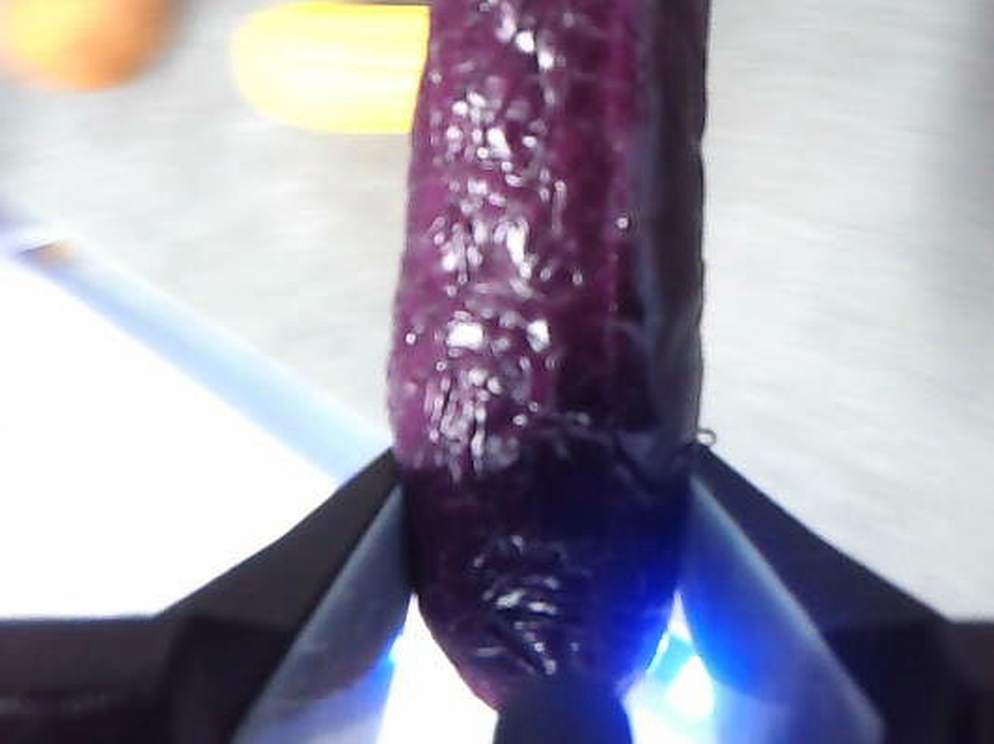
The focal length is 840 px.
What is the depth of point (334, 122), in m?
0.290
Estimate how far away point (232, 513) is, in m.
0.378
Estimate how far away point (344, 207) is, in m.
0.332
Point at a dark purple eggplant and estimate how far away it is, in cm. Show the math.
Pixel: (547, 366)
Endpoints: (401, 270), (702, 280)
Apparent span = √((702 − 401)² + (280 − 270)²) = 301 px
Real span ≈ 3.9 cm
Distance from the camera = focal length × real span / apparent span = 840 × 3.9 / 301 = 10.9 cm
